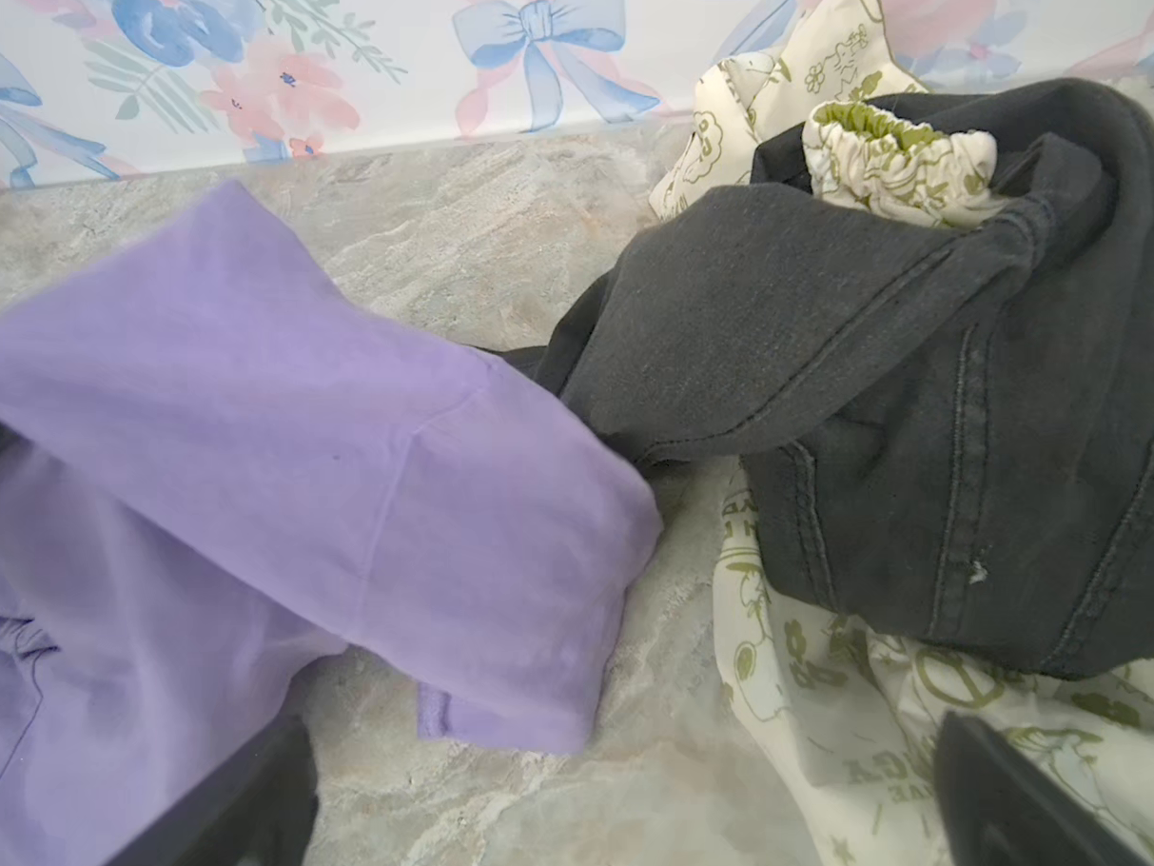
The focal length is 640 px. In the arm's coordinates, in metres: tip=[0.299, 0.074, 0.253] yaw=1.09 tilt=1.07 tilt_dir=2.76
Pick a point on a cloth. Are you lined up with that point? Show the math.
Cloth: pixel (284, 482)
Where the gripper would land if lowered straight down: (716, 816)
Offset right in the picture ≈ -0.097 m
Offset up in the picture ≈ 0.067 m
Picture right, in the arm's axes = (cos(yaw), sin(yaw)) = (cos(1.09), sin(1.09)) = (0.462, 0.887)
Picture up, in the arm's axes = (-sin(yaw), cos(yaw)) = (-0.887, 0.462)
Move = offset right × picture right + offset up × picture up = -0.097 × (0.462, 0.887) + 0.067 × (-0.887, 0.462) = (-0.104, -0.055) m
Goal = tip + move = (0.299, 0.074) + (-0.104, -0.055) = (0.195, 0.019) m
Distance to move = √((-0.104)² + (-0.055)²) = 0.118 m
Lined up (within 0.02 m)? 0.118 ≥ 0.02, so no
